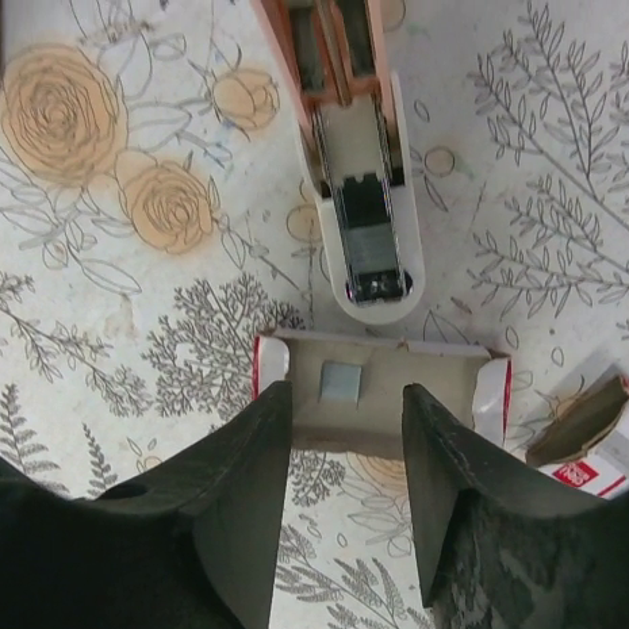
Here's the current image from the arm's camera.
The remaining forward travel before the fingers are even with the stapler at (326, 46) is 0.04 m.
